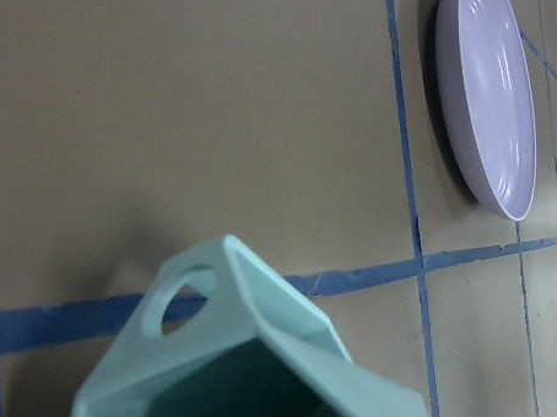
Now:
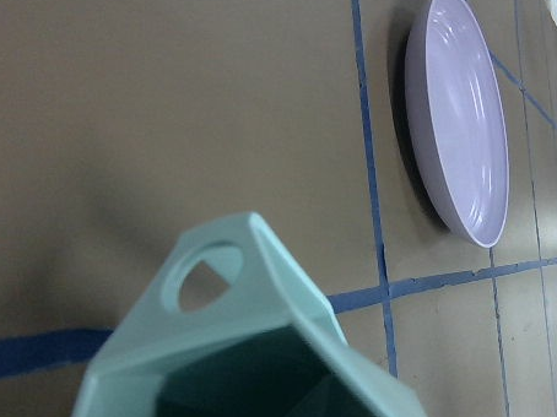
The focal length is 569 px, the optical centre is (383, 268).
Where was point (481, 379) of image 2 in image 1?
[509, 354]
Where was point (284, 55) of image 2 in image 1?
[321, 21]
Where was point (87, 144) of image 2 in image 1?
[139, 107]
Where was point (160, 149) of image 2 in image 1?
[207, 114]
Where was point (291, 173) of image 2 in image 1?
[330, 142]
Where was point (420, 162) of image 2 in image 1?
[452, 133]
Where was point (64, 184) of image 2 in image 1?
[118, 148]
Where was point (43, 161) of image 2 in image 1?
[98, 124]
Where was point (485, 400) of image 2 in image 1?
[513, 375]
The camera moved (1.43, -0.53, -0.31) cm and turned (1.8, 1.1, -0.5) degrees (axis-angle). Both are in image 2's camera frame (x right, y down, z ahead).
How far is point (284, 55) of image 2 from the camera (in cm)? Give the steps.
Same point in image 1: (321, 21)
Lens distortion: small
Corrected for the turn = (321, 21) rotated by (-1.8, -1.1, 0.5) degrees = (313, 41)
Disparity in x = 313 - 284 = 29 px
Pixels from centre = 313 - 383 = -70 px
Depth = (focal length * move right - pixels from centre * move ahead) / disparity = (569 * 1.43 - (-70) * (-0.31)) / 29 = (813.67 - 21.7) / 29 = 791.97 / 29 = 27.3 cm
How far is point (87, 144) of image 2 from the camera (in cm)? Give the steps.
Same point in image 1: (139, 107)
Lens distortion: small
Corrected for the turn = (139, 107) rotated by (-1.8, -1.1, 0.5) degrees = (129, 123)
Disparity in x = 129 - 87 = 42 px
Pixels from centre = 129 - 383 = -254 px
Depth = (focal length * move right - pixels from centre * move ahead) / disparity = (569 * 1.43 - (-254) * (-0.31)) / 42 = (813.67 - 78.74) / 42 = 734.93 / 42 = 17.5 cm
